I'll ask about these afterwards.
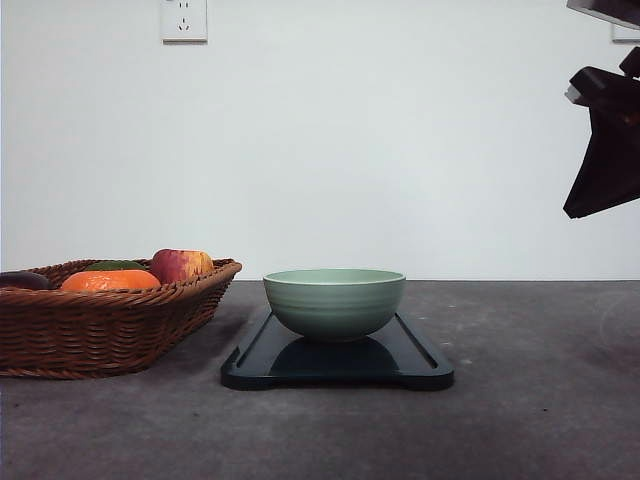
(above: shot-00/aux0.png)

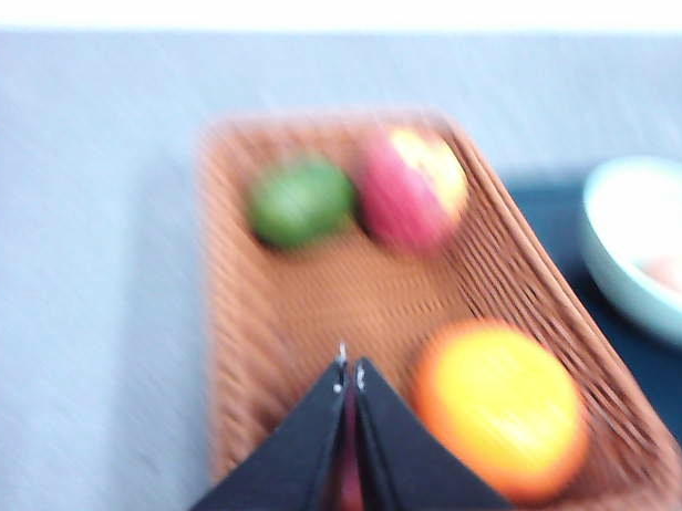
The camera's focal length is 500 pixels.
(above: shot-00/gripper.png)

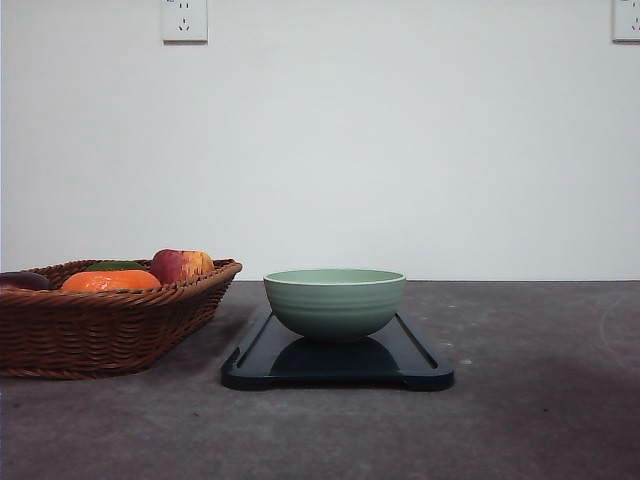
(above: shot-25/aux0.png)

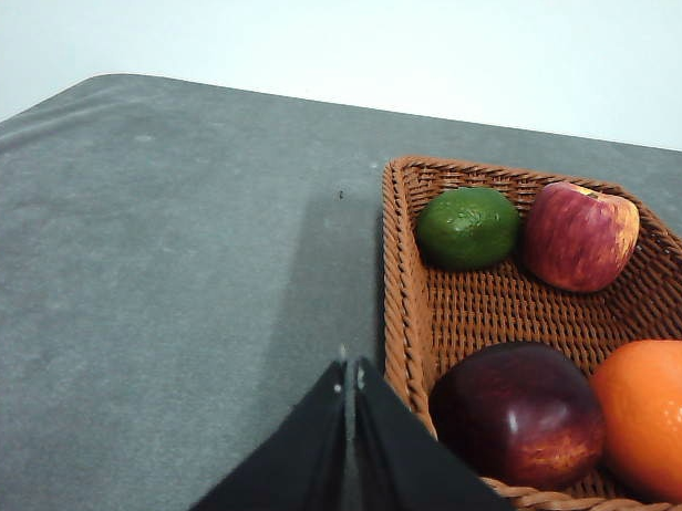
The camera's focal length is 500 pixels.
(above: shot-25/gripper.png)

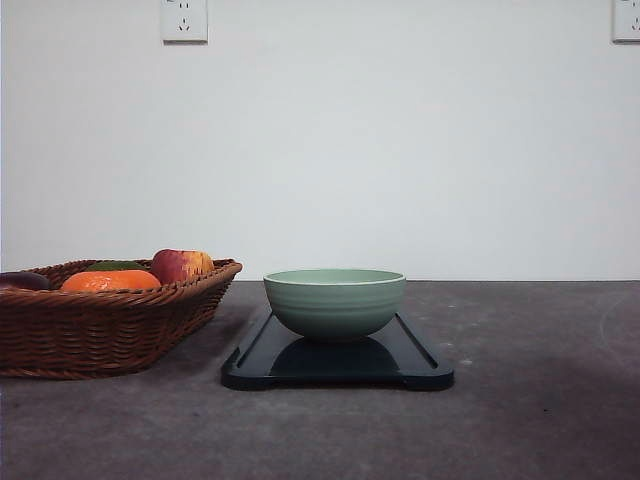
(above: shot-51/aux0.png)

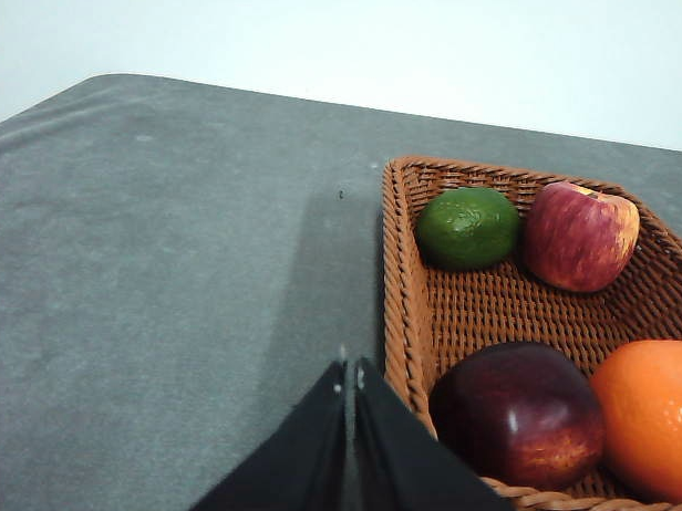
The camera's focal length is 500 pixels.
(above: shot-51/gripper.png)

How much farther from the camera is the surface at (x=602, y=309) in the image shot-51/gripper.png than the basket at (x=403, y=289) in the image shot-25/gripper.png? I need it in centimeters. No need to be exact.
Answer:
9 centimetres.
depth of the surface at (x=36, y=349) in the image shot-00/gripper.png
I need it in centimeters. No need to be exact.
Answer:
31 centimetres.
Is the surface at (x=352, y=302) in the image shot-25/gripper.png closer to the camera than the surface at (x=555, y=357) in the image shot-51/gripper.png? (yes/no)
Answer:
No.
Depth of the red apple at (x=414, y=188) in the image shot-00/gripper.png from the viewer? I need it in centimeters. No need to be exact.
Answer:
32 centimetres.
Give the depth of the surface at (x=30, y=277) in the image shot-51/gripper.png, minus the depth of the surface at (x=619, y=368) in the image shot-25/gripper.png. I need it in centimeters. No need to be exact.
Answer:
10 centimetres.
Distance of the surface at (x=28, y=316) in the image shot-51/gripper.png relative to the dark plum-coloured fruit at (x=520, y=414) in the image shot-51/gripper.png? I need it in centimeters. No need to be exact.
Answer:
27 centimetres.
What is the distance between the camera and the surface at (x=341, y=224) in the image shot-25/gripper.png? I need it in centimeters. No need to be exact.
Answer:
43 centimetres.
